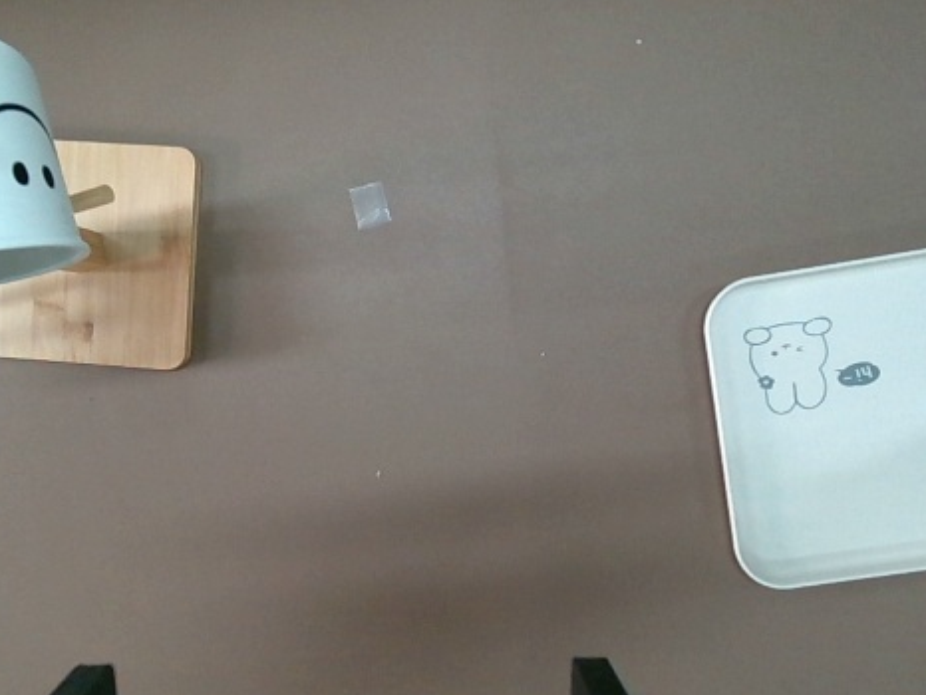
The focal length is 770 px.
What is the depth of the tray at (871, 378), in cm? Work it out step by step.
Physical size ≈ 21.8 cm
Opposite edges: (862, 261), (903, 570)
Size in the image = √((903 − 862)² + (570 − 261)²) = 312 px
Distance = focal length × physical size ÷ size in the image = 770 × 21.8 ÷ 312 = 53.8 cm
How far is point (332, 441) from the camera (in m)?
0.562
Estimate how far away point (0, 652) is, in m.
0.590
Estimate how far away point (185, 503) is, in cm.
57.3
